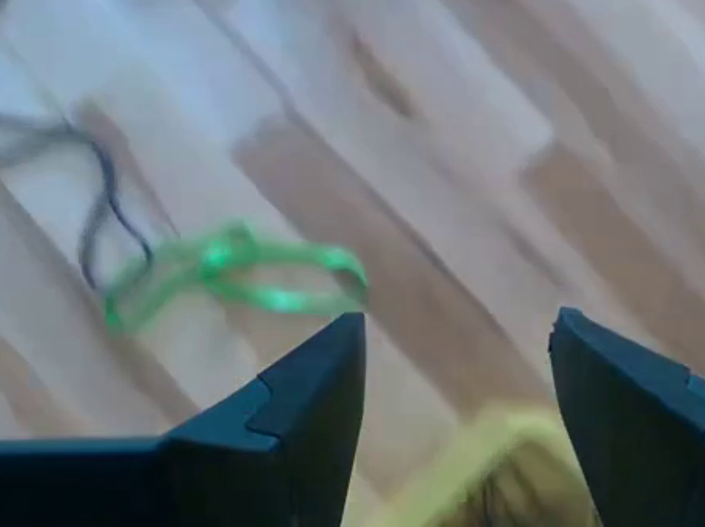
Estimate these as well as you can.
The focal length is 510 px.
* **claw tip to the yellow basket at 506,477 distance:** 16.5 cm
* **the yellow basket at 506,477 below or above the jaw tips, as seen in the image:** below
